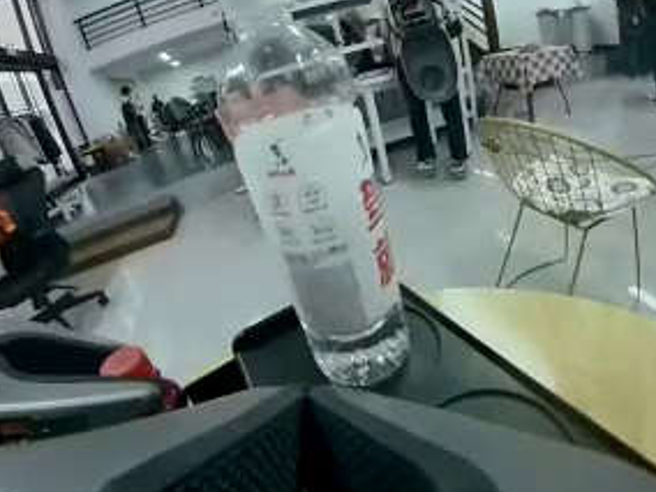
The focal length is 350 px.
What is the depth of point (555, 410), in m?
0.15
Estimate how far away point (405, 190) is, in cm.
239.9
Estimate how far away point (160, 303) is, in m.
2.00
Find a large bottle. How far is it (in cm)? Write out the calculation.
Pixel: (315, 202)
Edge pixels: (248, 192), (369, 161)
Span in pixels = √((369 - 248)² + (192 - 161)²) = 125 px
True span ≈ 5.7 cm
Depth = focal length × true span / span in pixels = 350 × 5.7 / 125 = 16.0 cm
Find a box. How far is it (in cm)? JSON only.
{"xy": [500, 377], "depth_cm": 17.7}
